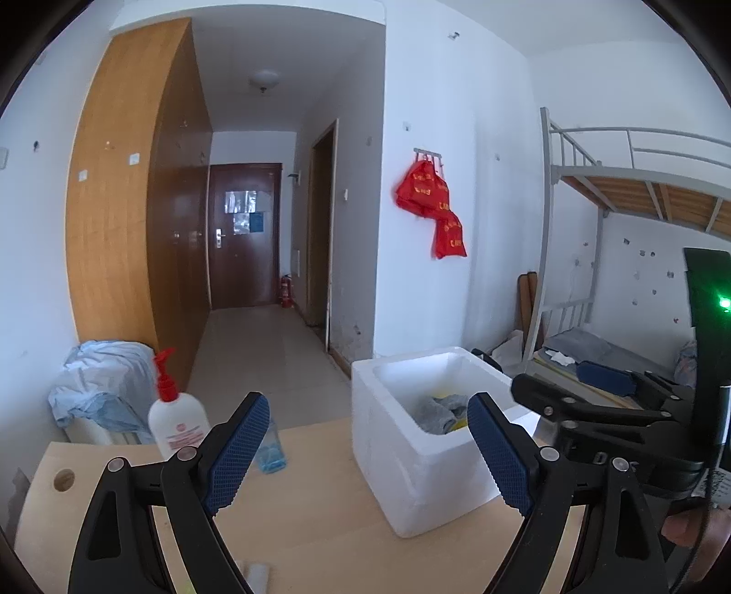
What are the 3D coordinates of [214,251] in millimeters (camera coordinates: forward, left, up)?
(3350, 2073, 897)

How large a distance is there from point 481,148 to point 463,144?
0.626ft

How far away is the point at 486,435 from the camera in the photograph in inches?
3.68

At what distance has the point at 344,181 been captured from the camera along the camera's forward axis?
6.091 ft

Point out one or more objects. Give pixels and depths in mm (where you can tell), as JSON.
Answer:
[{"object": "white foam box", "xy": [413, 475], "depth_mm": 218}, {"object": "pale wooden table", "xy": [319, 538], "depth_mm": 251}, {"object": "red pump", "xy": [176, 420], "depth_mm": 258}, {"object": "small clear blue bottle", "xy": [271, 446]}, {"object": "grey cloth", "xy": [436, 411], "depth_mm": 368}]

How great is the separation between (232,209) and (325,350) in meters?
2.404

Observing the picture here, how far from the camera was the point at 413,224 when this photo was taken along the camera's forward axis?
5.129 feet

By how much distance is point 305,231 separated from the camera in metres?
2.941

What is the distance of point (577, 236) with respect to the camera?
1.749 meters

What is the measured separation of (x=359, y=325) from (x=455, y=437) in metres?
1.631

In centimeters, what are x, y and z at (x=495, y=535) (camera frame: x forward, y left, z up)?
(24.3, -15.8, -26.9)

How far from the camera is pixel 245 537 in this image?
235 mm

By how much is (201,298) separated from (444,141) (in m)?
2.893

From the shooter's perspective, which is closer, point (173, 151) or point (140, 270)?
point (140, 270)

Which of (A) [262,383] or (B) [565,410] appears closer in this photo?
(B) [565,410]

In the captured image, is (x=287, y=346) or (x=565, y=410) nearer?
(x=565, y=410)

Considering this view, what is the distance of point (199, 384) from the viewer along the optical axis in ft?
5.917

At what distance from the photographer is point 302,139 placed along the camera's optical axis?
2.984 metres
